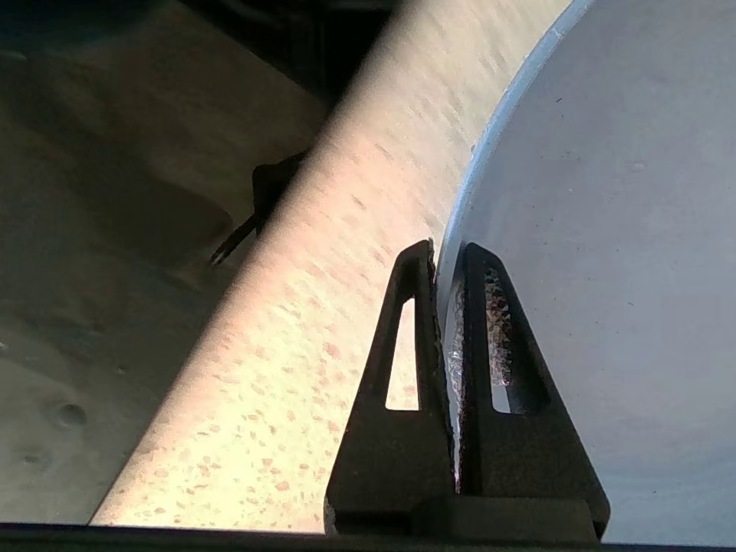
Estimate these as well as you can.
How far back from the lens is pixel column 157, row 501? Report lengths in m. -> 0.17 metres
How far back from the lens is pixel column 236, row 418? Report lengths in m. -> 0.16 metres
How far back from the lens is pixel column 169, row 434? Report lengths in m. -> 0.16 metres
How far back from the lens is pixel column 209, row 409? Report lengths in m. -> 0.16 metres
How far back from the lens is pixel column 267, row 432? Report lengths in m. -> 0.17 metres
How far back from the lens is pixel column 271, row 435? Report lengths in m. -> 0.17 metres
